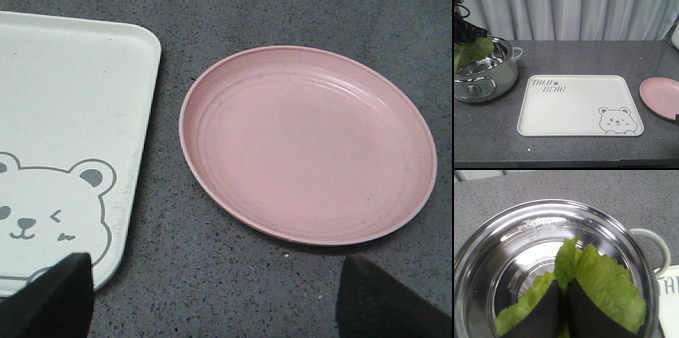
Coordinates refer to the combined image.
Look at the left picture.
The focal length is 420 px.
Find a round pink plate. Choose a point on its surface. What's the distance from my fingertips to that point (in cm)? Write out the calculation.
Where the fingertips would meet: at (222, 285), depth ≈ 12.0 cm
Round pink plate: at (305, 143), depth ≈ 34.8 cm
Ahead = object depth - fingertip depth = 34.8 - 12.0 = 22.8 cm
Right of the fingertips ≈ 6.9 cm
Down from the fingertips ≈ -6.1 cm
Distance = sqrt(ahead^2 + right^2 + down^2) = sqrt(22.8^2 + 6.9^2 + (-6.1)^2) = 24.6 cm
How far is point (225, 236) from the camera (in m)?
0.298
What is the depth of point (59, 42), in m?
0.392
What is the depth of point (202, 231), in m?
0.298
